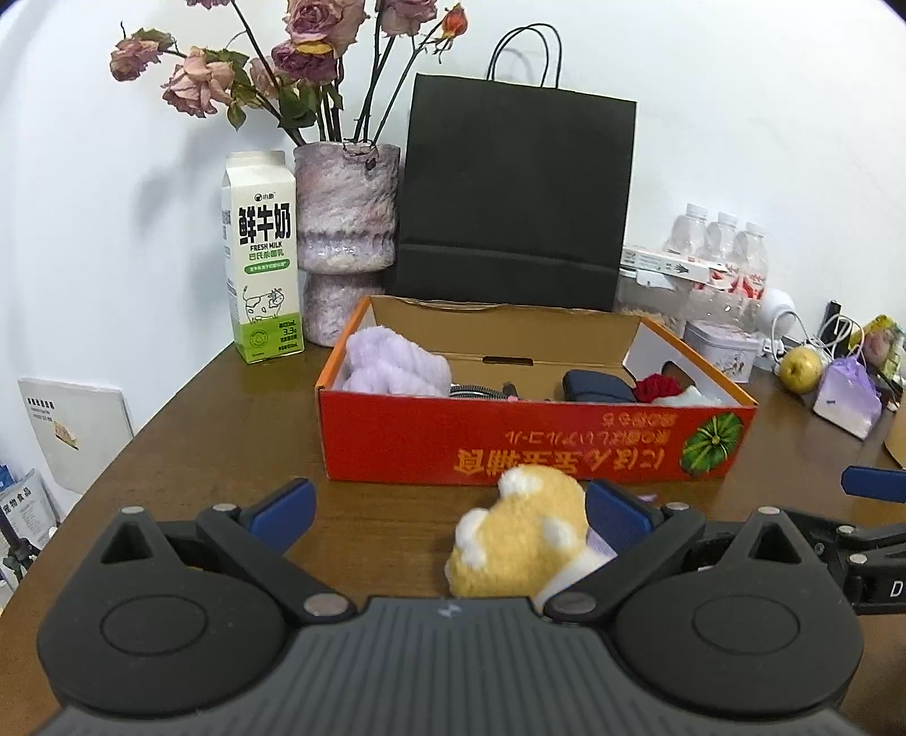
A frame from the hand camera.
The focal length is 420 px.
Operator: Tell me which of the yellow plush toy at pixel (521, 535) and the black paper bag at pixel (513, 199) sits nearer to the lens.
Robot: the yellow plush toy
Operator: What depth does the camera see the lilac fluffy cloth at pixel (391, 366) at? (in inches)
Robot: about 10.0 in
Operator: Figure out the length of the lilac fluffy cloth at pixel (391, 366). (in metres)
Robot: about 0.070 m
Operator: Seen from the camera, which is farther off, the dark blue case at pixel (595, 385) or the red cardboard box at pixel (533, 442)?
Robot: the dark blue case
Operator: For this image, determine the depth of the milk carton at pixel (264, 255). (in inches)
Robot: about 15.6 in
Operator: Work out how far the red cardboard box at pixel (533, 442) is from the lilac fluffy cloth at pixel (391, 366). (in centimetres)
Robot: about 10.0 cm
